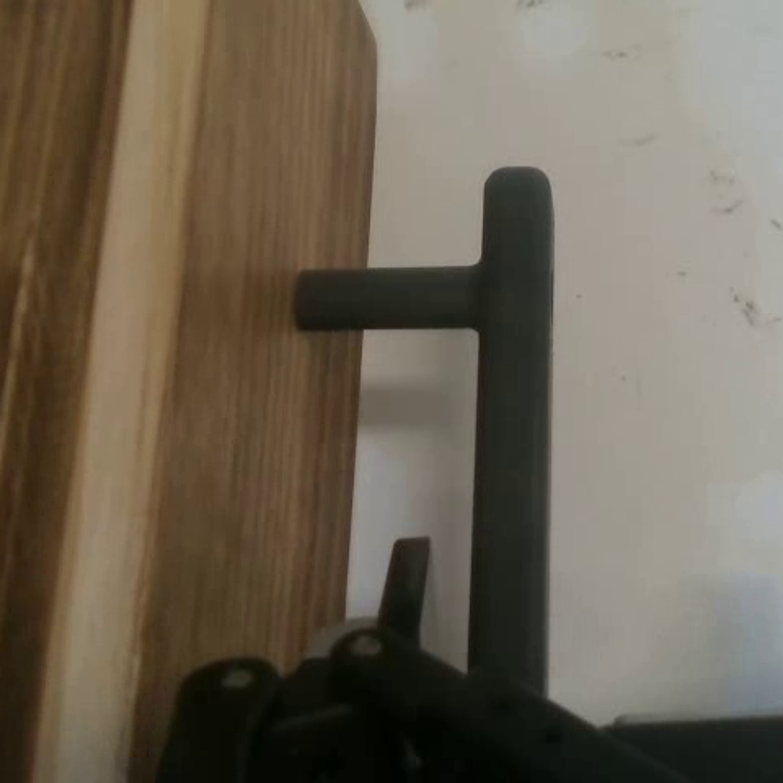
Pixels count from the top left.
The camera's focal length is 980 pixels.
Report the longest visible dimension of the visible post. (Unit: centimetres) 4 centimeters
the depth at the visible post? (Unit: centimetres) 21 centimeters
